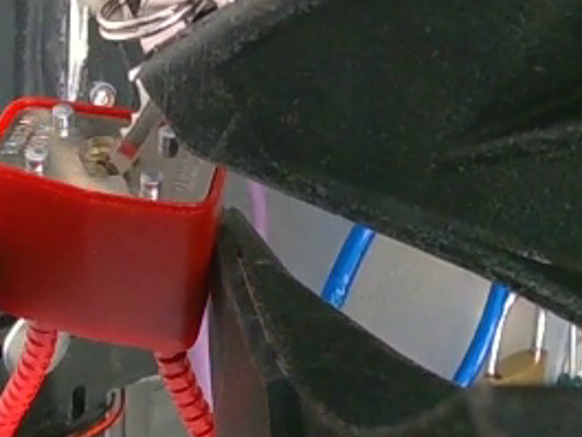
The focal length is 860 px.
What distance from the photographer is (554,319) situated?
665 millimetres

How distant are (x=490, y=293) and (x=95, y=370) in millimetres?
301

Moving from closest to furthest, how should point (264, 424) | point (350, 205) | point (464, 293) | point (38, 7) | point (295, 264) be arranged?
point (264, 424) → point (350, 205) → point (38, 7) → point (295, 264) → point (464, 293)

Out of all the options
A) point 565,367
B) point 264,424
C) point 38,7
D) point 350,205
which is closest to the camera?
point 264,424

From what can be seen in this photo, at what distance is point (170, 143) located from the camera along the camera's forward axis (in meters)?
0.12

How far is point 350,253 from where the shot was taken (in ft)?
1.50

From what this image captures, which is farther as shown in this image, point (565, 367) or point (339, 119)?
point (565, 367)

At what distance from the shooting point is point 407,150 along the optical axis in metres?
0.09

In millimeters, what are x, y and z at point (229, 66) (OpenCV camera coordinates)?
(-7, -16, 91)

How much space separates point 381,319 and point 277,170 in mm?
426

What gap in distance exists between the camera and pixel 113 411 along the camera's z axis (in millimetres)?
383

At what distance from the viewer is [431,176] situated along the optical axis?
0.09 meters

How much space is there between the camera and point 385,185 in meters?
0.09

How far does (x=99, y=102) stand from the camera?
0.32m

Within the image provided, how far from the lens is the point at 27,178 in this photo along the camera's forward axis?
0.359 feet

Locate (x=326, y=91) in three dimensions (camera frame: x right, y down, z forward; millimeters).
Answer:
(3, -13, 88)

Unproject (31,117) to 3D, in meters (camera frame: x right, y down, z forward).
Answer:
(-0.037, -0.014, 0.118)

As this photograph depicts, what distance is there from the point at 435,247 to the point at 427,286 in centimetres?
45.2

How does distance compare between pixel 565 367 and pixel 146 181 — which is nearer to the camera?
pixel 146 181

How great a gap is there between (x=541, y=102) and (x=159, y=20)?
0.05m

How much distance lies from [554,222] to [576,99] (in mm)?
13

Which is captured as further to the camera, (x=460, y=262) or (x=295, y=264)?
(x=295, y=264)
